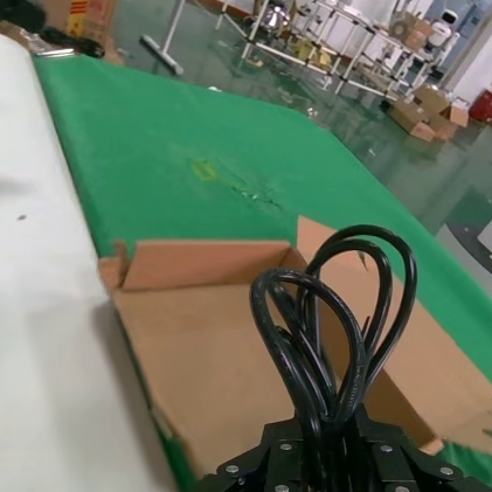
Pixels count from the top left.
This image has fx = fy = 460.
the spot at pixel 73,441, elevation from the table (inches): 0
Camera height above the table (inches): 12
